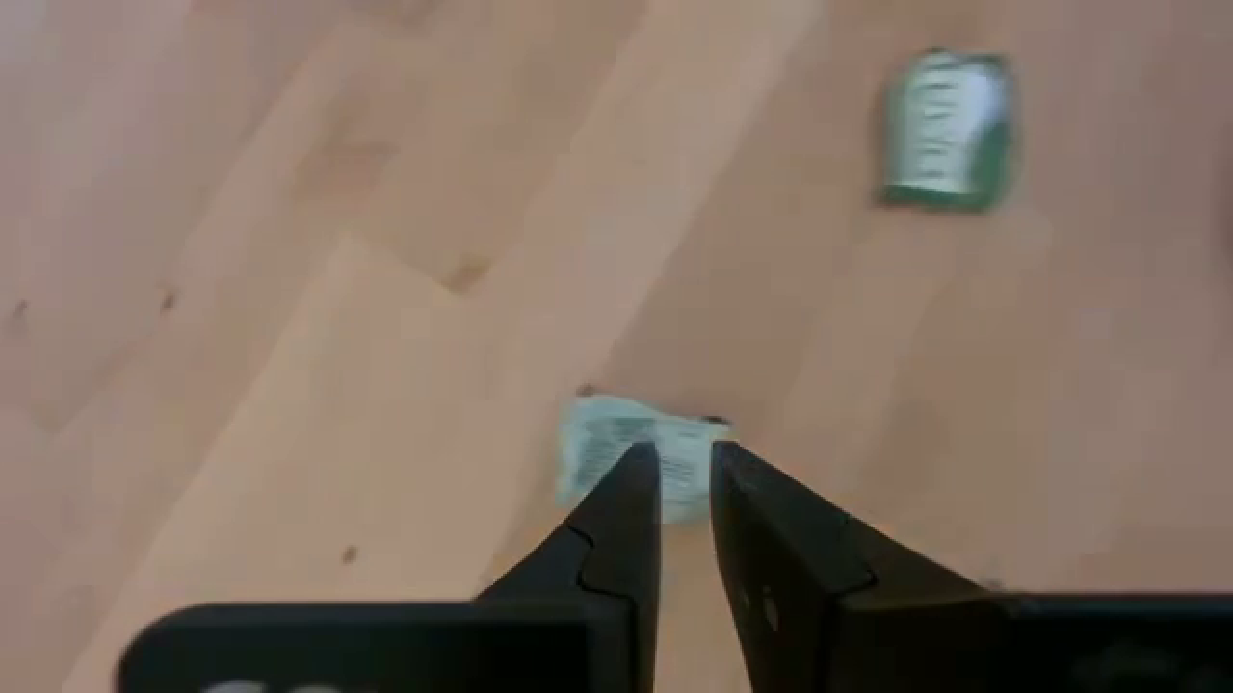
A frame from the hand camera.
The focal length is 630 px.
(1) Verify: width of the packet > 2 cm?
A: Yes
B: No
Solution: A
